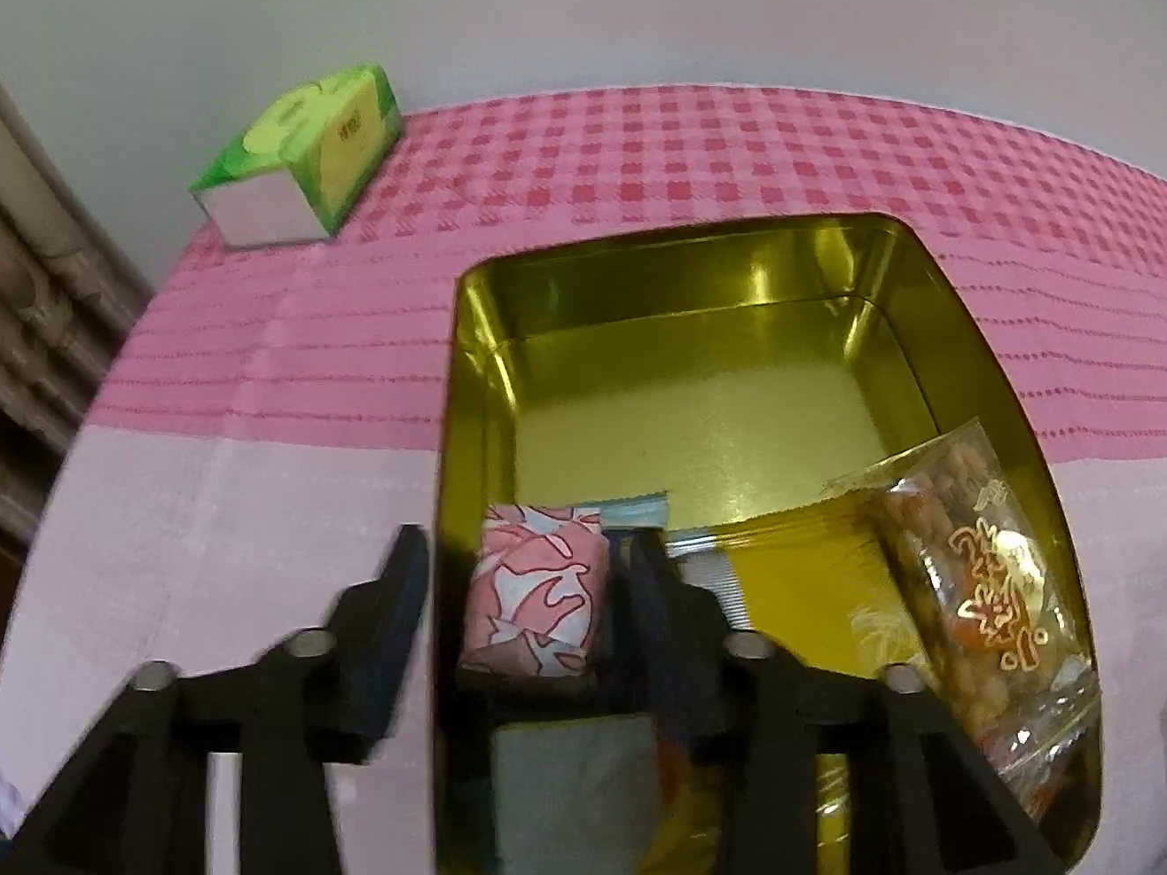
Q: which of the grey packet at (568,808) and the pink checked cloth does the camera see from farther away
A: pink checked cloth
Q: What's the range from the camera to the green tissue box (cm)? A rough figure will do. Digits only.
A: 28
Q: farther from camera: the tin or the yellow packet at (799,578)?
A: tin
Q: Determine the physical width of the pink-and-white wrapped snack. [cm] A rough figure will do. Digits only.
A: 3
